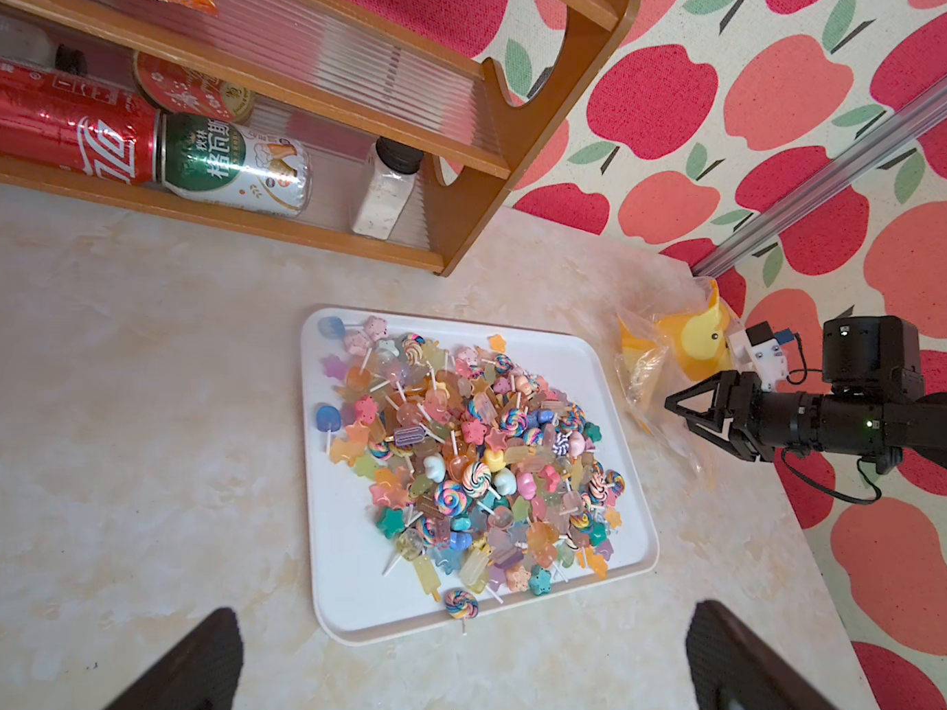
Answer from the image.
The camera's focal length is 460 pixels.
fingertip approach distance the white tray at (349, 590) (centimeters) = 17.9
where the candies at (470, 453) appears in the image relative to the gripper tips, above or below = above
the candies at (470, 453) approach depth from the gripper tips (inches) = 10.5
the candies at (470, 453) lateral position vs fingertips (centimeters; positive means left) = -1.1
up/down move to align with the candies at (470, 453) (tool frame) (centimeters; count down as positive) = 16.1
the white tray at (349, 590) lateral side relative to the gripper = left
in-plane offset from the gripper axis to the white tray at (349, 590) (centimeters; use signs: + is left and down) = 8.3, 21.4
